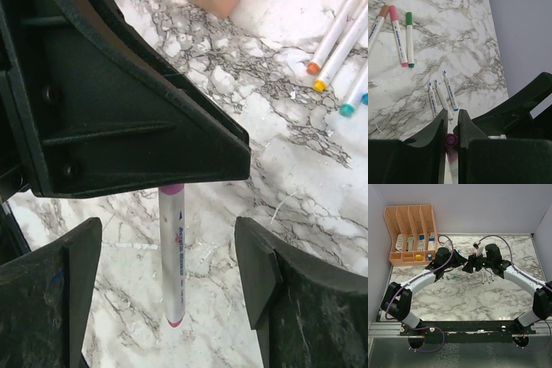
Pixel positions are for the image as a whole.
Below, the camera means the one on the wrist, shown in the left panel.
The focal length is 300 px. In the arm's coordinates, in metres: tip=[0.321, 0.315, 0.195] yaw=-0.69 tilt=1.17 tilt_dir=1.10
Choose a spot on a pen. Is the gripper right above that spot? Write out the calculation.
Pen: at (174, 276)
Where the gripper would land: (255, 238)
Offset right in the picture: about -0.008 m
Offset up in the picture: about -0.027 m
Picture right, in the arm's axes = (cos(yaw), sin(yaw)) = (cos(-0.69), sin(-0.69)) = (0.771, -0.637)
Picture up, in the arm's axes = (-sin(yaw), cos(yaw)) = (0.637, 0.771)
Move = offset right * picture right + offset up * picture up = -0.008 * (0.771, -0.637) + (-0.027) * (0.637, 0.771) = (-0.023, -0.016) m
New position = tip + move = (0.321, 0.315) + (-0.023, -0.016) = (0.298, 0.299) m
Length of the move = sqrt((-0.023)^2 + (-0.016)^2) = 0.028 m
Lined up (within 0.02 m)? 0.028 >= 0.02, so no
